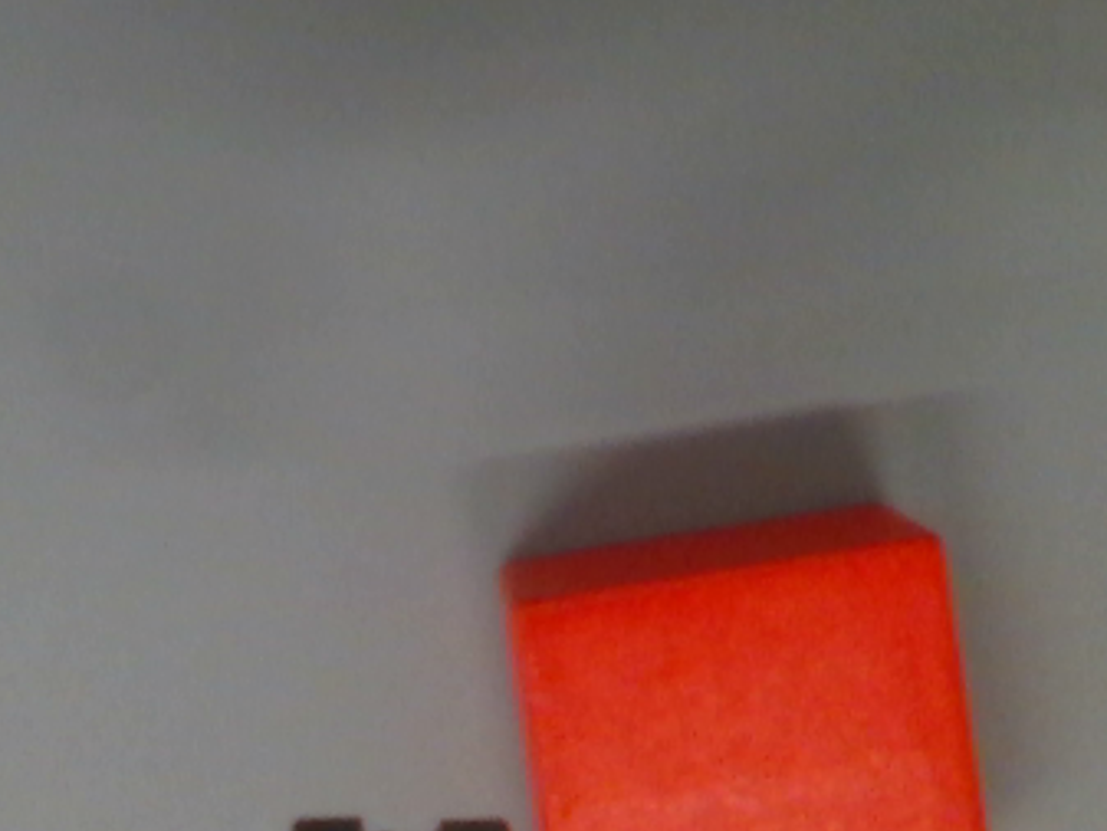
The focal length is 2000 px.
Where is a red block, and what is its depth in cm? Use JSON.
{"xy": [747, 747], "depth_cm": 20.0}
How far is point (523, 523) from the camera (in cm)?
22.0
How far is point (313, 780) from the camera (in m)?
0.22
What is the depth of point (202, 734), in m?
0.22
